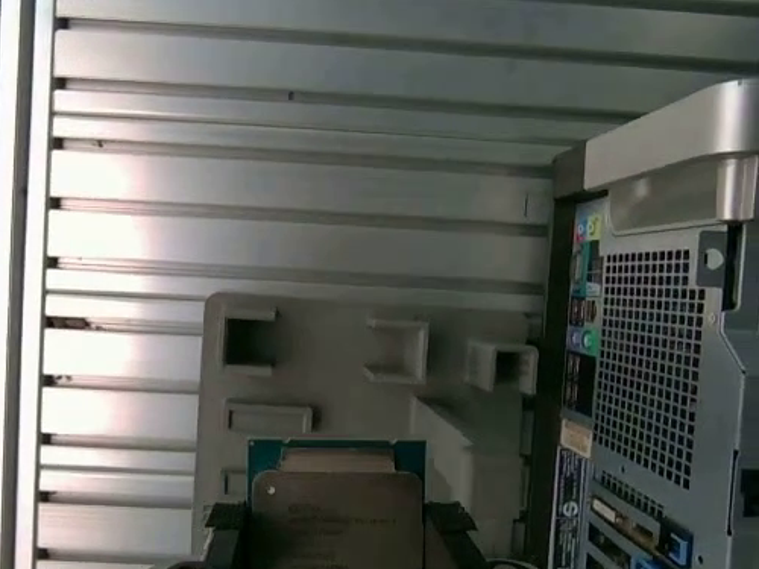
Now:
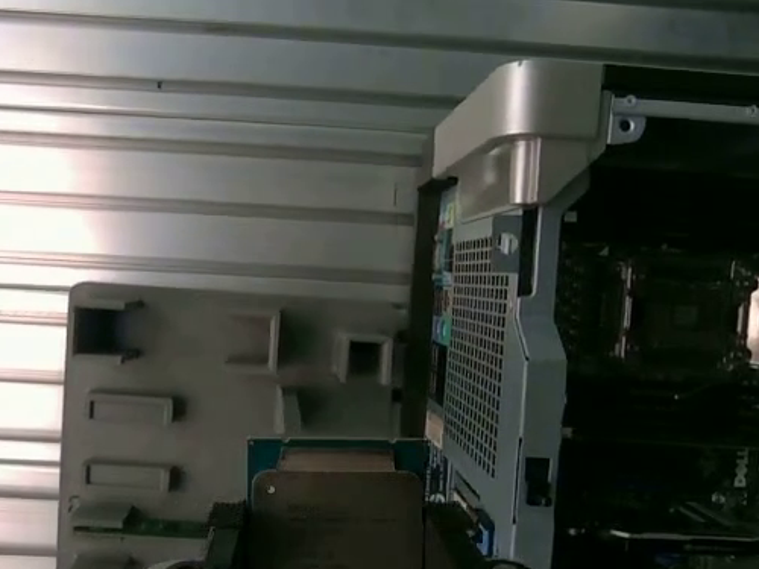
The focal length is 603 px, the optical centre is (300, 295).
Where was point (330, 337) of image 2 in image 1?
[463, 347]
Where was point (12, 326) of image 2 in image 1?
[146, 336]
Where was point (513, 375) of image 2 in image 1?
[720, 388]
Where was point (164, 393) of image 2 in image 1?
[303, 403]
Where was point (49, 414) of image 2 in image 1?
[184, 424]
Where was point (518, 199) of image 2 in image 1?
[727, 216]
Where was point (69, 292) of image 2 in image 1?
[204, 302]
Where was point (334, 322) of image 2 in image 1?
[468, 332]
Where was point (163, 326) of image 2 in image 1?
[298, 336]
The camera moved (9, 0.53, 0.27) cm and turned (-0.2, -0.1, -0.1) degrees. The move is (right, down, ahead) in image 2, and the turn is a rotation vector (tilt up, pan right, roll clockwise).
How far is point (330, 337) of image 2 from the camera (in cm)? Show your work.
In image 1: (463, 347)
Lens distortion: small
Without the rotation = (463, 347) rotated by (0.2, 0.1, 0.1) degrees = (464, 345)
Shift in x = 464 - 330 = 134 px
Pixels from centre = 464 - 300 = 164 px
Depth = (focal length × move right - pixels from centre × move ahead) / shift = (603 × 9 - 164 × 0.27) / 134 = (5427 - 44.28) / 134 = 5382.72 / 134 = 40.2 cm
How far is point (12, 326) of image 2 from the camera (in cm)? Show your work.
In image 1: (146, 336)
Lens distortion: small
Without the rotation = (146, 336) rotated by (0.2, 0.1, 0.1) degrees = (147, 334)
Shift in x = 147 - 12 = 135 px
Pixels from centre = 147 - 300 = -153 px
Depth = (focal length × move right - pixels from centre × move ahead) / shift = (603 × 9 - (-153) × 0.27) / 135 = (5427 - (-41.31)) / 135 = 5468.31 / 135 = 40.5 cm
